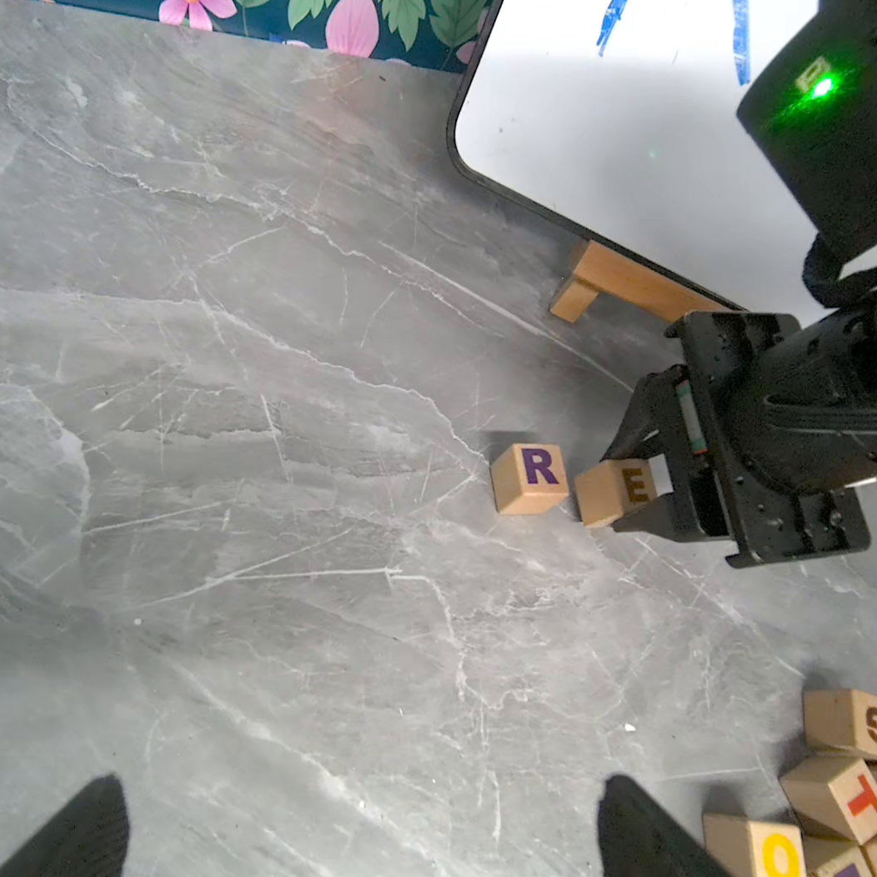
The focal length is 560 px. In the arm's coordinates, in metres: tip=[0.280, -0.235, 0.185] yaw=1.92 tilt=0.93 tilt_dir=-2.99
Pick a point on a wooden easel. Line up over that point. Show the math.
Wooden easel: pixel (601, 270)
Where the gripper would land: (270, 781)
Error right in the picture ≈ 0.175 m
Error up in the picture ≈ 0.265 m
Picture right, in the arm's axes = (cos(yaw), sin(yaw)) = (cos(1.92), sin(1.92)) = (-0.342, 0.940)
Picture up, in the arm's axes = (-sin(yaw), cos(yaw)) = (-0.940, -0.342)
Move = error right × picture right + error up × picture up = 0.175 × (-0.342, 0.940) + 0.265 × (-0.940, -0.342) = (-0.309, 0.074) m
Goal = tip + move = (0.280, -0.235) + (-0.309, 0.074) = (-0.029, -0.161) m
Distance to move = √((-0.309)² + 0.074²) = 0.318 m
Lined up to begin with (within 0.02 m)? 0.318 ≥ 0.02, so no
